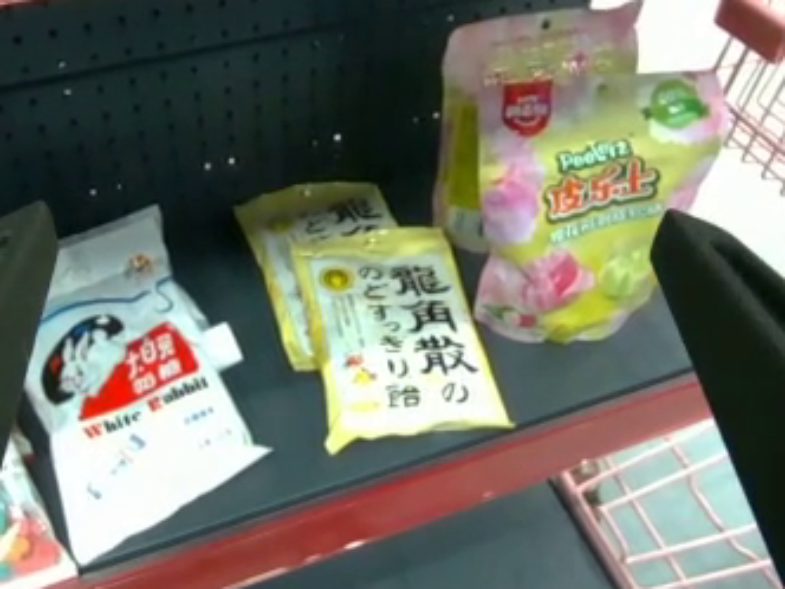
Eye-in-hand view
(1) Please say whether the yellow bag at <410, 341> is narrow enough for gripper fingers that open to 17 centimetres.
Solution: Yes.
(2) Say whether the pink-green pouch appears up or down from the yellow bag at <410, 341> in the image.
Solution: Up.
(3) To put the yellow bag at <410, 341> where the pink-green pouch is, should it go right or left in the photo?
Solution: Right.
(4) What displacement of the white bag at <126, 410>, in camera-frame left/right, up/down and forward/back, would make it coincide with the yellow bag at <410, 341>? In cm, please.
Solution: Right 19.6 centimetres / up 4.0 centimetres / forward 5.5 centimetres.
